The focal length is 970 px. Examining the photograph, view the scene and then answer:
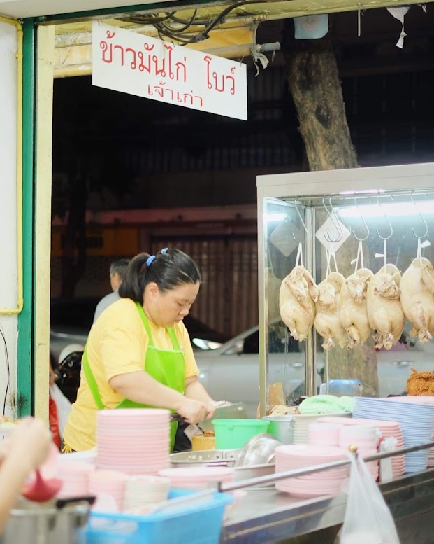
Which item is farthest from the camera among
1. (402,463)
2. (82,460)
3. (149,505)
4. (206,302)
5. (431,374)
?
(206,302)

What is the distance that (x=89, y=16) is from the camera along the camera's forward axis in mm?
4677

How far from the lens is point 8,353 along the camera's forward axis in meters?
4.90

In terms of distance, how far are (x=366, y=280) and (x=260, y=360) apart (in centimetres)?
62

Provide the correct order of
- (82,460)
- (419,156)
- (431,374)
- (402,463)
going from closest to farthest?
(82,460) → (402,463) → (431,374) → (419,156)

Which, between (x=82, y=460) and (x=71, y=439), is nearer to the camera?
(x=82, y=460)

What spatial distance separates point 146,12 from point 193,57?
12.1 inches

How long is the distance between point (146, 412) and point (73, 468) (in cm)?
26

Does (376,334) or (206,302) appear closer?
(376,334)

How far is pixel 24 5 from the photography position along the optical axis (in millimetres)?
4647

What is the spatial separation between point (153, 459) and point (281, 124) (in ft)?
36.2

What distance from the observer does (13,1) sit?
180 inches

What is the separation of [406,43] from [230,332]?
554cm

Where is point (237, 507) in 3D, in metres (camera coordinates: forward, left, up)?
(2.76, -0.06, -0.67)

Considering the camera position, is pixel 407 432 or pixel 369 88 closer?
pixel 407 432

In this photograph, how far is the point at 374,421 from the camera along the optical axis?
3504 mm

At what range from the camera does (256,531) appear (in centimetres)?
260

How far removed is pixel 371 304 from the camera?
4371mm

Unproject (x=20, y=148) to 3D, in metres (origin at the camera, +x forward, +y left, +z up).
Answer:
(4.89, 1.00, 0.63)

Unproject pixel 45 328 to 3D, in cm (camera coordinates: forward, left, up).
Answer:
(501, 89, -29)

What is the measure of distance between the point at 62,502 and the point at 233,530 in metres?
0.64

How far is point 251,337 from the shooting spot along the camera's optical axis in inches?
378

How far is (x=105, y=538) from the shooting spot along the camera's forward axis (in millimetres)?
2163
